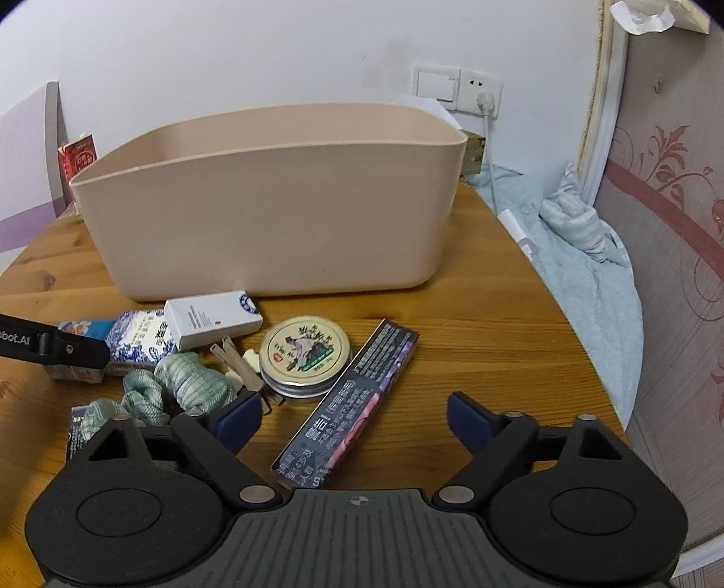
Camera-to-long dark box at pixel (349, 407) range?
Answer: Approximately 15.9 centimeters
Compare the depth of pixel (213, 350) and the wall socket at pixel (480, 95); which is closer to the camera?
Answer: Pixel (213, 350)
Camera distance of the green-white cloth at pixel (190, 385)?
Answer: Approximately 16.4 centimeters
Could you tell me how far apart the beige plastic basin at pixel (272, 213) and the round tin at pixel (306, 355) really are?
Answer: Approximately 8.6 centimeters
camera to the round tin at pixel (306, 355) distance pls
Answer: Approximately 18.5 centimeters
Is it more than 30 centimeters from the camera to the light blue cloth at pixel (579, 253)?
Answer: Yes
